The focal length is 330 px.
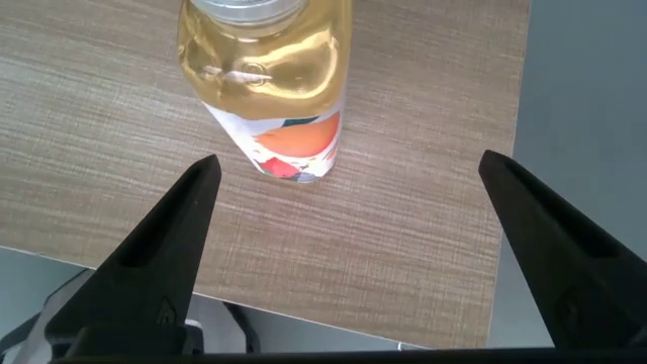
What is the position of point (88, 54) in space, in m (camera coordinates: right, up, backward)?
(-0.187, 0.103, -0.262)

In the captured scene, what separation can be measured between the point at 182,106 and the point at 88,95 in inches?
2.87

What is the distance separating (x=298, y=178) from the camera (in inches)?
9.20

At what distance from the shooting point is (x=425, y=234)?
0.25m

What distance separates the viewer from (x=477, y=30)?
0.29 meters

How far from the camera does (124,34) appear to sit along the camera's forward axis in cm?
26.7

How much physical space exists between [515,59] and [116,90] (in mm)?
335

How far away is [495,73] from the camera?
28.4cm

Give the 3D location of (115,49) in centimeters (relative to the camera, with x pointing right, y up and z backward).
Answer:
(-16.7, 10.8, -26.4)

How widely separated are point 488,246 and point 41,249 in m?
0.33

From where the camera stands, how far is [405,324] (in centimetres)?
24.1

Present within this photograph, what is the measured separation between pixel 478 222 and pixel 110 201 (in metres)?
0.28

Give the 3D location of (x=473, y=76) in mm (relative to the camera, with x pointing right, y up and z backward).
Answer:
(130, 91, -282)

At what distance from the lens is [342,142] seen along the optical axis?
26.2 centimetres

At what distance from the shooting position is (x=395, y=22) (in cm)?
28.7

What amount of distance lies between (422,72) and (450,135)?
0.196 feet

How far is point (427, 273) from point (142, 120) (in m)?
0.25

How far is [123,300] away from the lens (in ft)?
0.22
